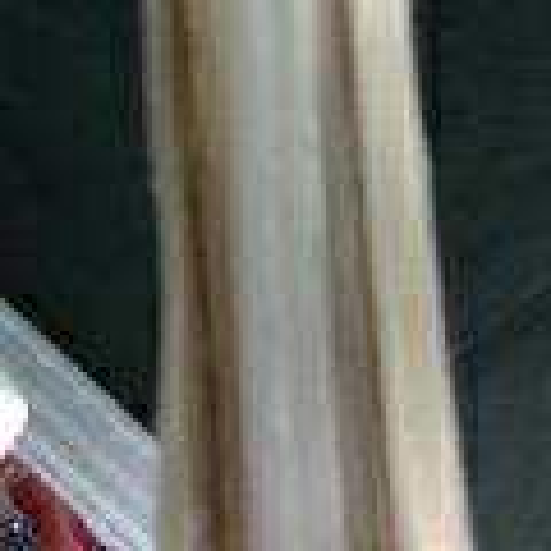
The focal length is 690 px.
Point (484, 355) — depth? Report lengths in inches.
Answer:
About 19 inches.
I'm trying to tell which is farther from the camera, point (89, 135) or point (530, 140).
Answer:
Point (89, 135).
What's the distance from my viewpoint to point (84, 84)? Report lengths in inches.
Answer:
About 20 inches.
